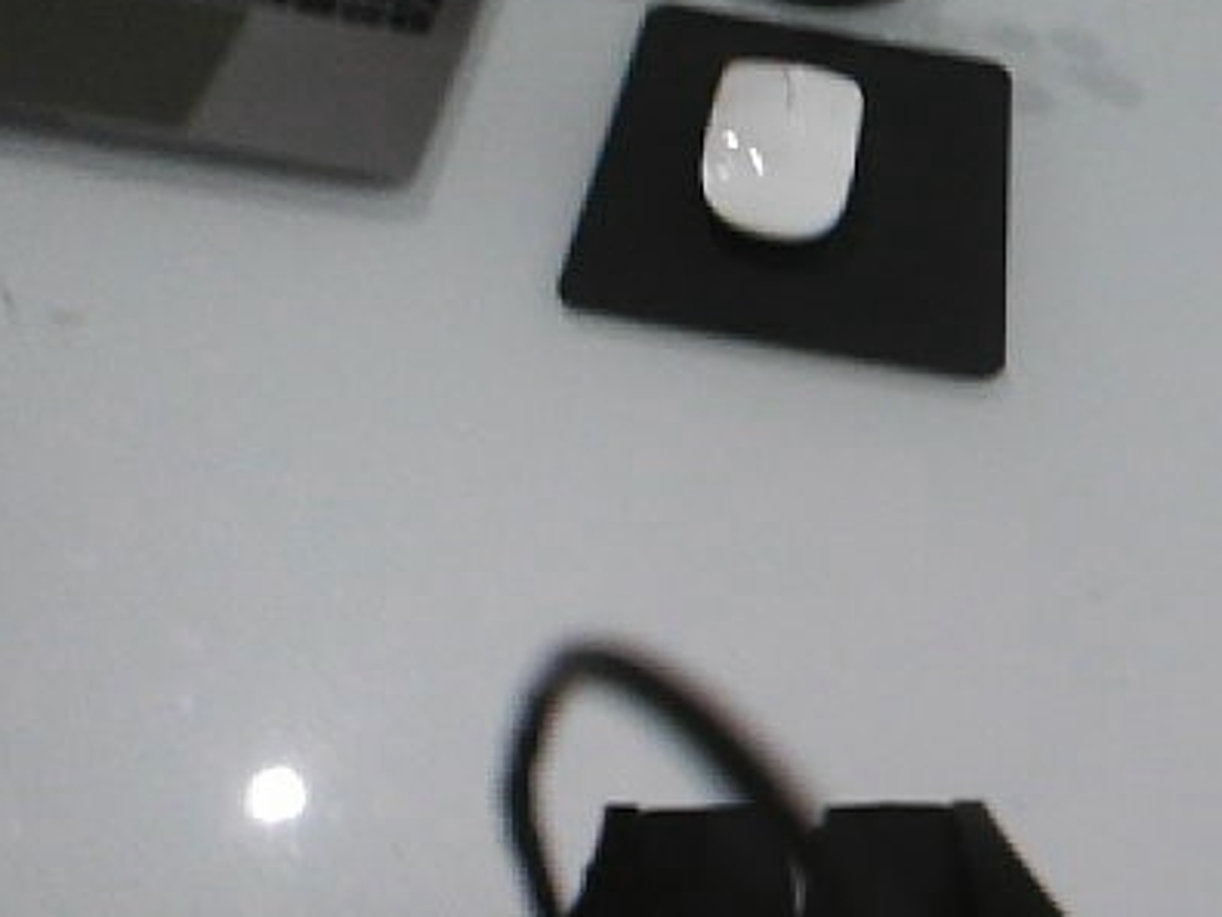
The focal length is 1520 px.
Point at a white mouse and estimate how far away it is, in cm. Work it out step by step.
Pixel: (776, 162)
Edges: (704, 138), (853, 163)
Apparent size = √((853 − 704)² + (163 − 138)²) = 151 px
Actual size ≈ 5.9 cm
Distance = focal length × actual size ÷ apparent size = 1520 × 5.9 ÷ 151 = 59.4 cm
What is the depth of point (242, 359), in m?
0.509
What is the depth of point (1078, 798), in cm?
43.4
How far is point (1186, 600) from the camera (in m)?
0.490
